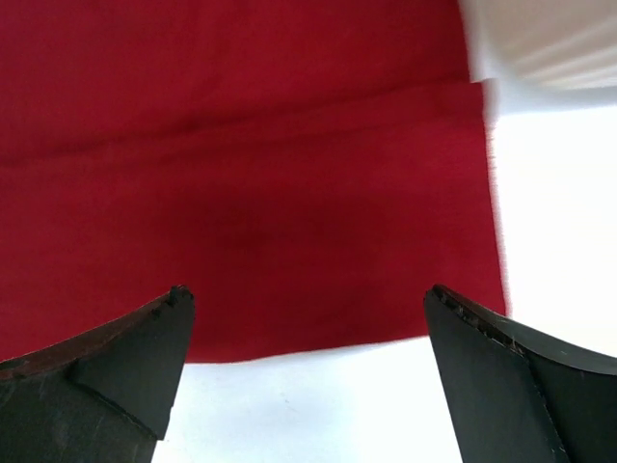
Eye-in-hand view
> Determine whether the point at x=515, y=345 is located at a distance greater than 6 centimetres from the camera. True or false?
True.
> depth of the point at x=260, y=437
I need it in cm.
24.1 centimetres, roughly.
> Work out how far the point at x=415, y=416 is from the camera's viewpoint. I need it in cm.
23.2 centimetres from the camera.
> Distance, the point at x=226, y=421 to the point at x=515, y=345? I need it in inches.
I'd say 8.1 inches.
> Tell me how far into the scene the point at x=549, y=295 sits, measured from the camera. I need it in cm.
It's 21.0 centimetres away.
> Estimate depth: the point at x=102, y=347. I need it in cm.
About 8.6 centimetres from the camera.
